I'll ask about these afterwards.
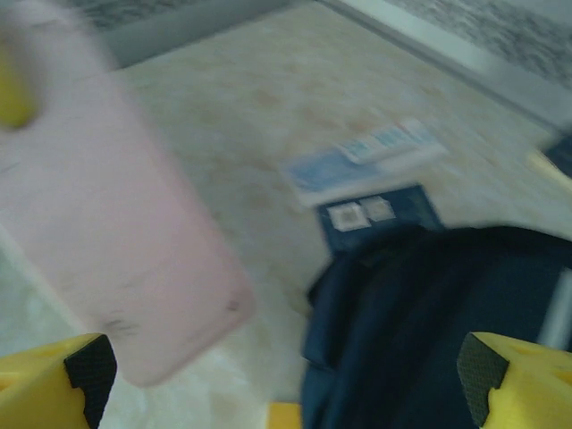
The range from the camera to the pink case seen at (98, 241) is 18 cm.
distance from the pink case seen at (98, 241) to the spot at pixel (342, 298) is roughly 18 cm
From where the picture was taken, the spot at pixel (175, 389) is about 30 cm away.
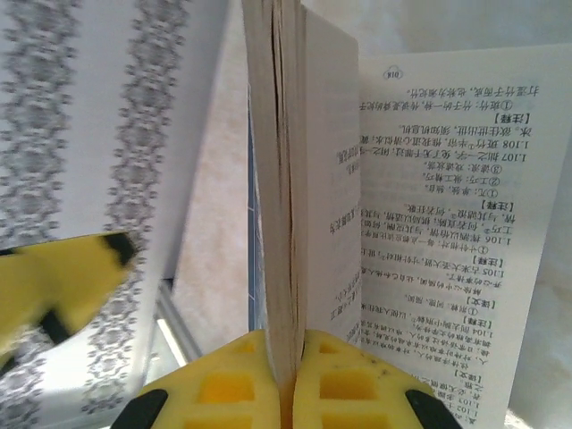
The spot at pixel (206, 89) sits 56 cm from the camera.
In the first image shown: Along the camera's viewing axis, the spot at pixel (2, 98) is 16 cm out.
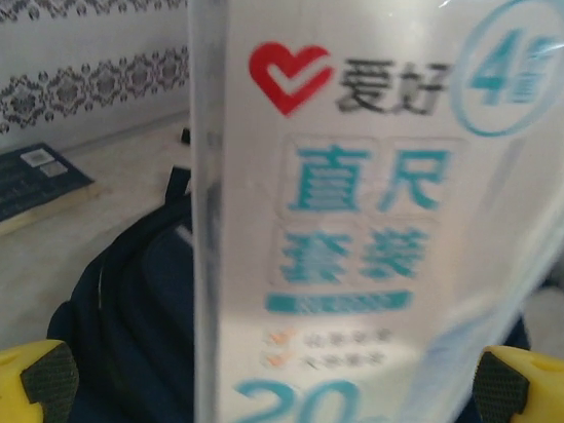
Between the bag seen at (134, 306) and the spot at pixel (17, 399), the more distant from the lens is the bag seen at (134, 306).
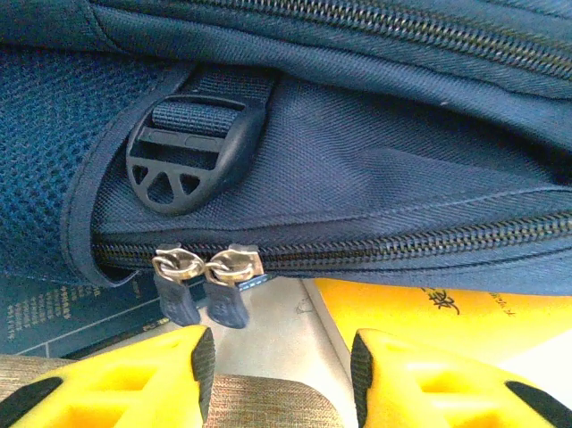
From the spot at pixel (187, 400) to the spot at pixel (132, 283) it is 10 cm.
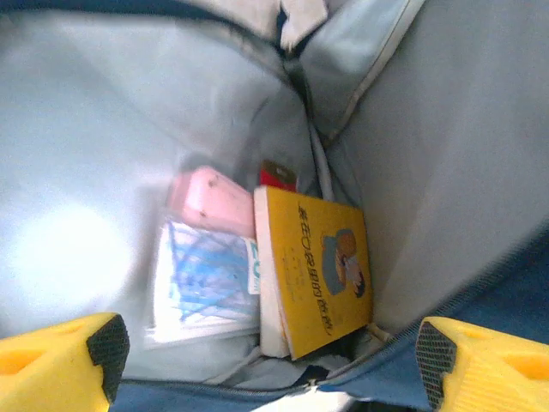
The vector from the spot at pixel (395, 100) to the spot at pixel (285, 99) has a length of 12 cm.
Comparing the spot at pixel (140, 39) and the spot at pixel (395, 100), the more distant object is the spot at pixel (395, 100).
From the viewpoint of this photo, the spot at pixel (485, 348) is 7 cm away.
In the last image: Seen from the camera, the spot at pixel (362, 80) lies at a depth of 32 cm.
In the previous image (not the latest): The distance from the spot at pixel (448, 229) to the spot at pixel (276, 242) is 5 cm.
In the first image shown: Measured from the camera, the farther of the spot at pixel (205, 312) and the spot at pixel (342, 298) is the spot at pixel (342, 298).
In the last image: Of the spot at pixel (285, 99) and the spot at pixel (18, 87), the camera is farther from the spot at pixel (285, 99).
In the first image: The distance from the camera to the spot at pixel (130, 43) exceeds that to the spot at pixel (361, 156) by 17 cm.
